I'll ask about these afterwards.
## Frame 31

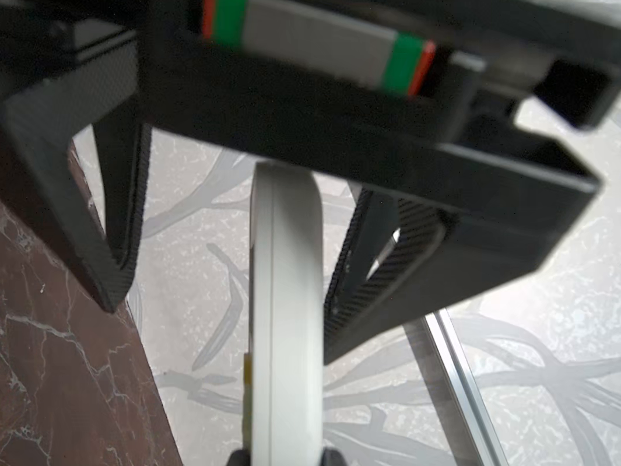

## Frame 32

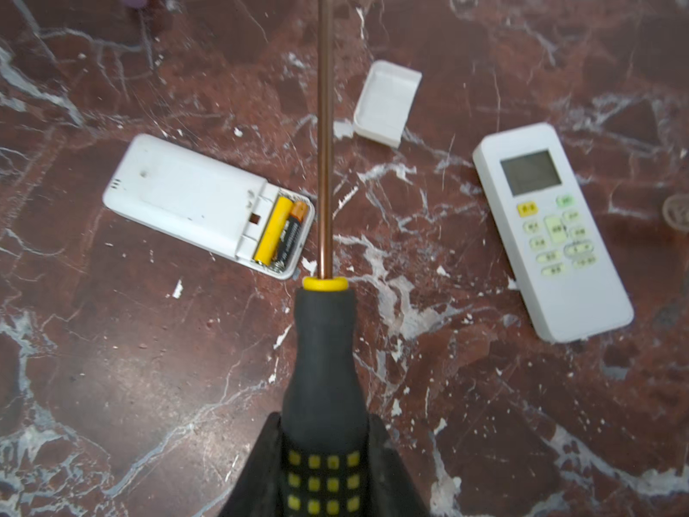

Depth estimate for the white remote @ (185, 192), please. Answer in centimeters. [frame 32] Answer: Roughly 17.8 cm.
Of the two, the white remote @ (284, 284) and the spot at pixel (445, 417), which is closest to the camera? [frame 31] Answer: The white remote @ (284, 284).
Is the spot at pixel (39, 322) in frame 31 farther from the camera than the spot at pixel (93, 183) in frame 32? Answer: Yes.
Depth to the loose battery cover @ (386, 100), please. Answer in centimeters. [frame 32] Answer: Roughly 22.0 cm.
